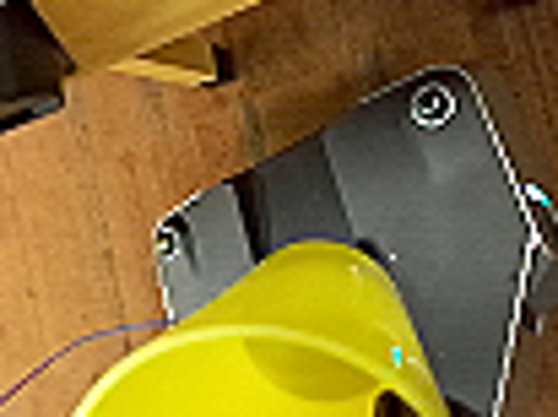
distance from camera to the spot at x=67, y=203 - 156.9 centimetres
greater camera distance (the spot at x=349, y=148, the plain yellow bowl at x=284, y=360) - the spot at x=349, y=148
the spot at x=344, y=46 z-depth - 96.7 centimetres
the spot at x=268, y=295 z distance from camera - 13.7 centimetres
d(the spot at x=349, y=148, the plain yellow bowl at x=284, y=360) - 54.2 centimetres
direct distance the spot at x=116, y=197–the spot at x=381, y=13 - 89.8 centimetres
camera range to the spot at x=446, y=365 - 58.1 centimetres
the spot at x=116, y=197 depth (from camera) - 143.5 centimetres
